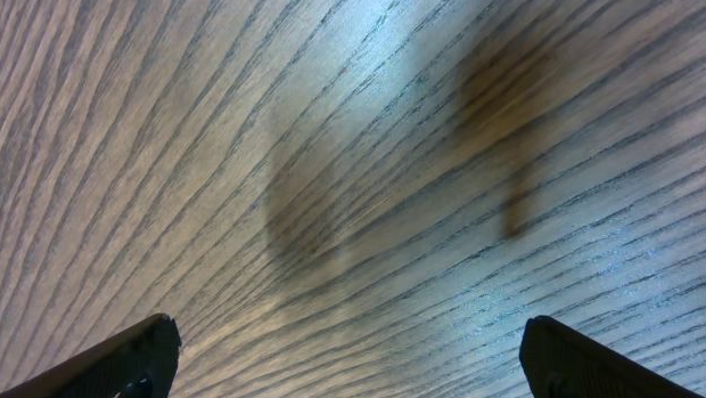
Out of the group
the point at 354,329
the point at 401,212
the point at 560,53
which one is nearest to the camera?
the point at 560,53

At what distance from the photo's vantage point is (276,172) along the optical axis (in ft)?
0.422

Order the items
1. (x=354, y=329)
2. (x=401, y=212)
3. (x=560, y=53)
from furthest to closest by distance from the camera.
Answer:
(x=354, y=329), (x=401, y=212), (x=560, y=53)

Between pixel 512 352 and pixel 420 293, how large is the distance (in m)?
0.039

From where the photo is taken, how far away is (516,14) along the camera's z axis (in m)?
0.094

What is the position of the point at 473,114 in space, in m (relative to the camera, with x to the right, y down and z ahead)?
(0.034, -0.024, 0.105)

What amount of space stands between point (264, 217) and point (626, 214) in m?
0.115

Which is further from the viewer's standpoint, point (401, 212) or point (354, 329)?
point (354, 329)

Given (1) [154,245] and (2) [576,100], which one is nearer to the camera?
(2) [576,100]

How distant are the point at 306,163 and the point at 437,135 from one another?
0.143 ft

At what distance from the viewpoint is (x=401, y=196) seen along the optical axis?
12.0 cm

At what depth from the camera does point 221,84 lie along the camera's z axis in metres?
0.121

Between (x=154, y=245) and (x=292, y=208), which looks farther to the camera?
(x=154, y=245)

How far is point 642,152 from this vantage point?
9.8 cm

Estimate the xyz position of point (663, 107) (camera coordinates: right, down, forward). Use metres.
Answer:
(0.079, -0.023, 0.094)

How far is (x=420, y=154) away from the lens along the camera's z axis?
114 mm

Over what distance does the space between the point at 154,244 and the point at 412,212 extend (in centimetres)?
11.1

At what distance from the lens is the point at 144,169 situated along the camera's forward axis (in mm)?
143

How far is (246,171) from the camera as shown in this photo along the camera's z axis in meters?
0.131

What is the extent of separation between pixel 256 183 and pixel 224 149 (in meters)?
0.016

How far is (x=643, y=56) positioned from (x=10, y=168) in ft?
0.773

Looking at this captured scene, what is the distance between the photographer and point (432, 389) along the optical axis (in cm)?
14.7

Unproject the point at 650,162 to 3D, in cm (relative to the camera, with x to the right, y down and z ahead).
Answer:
(8.0, -1.0, 9.9)
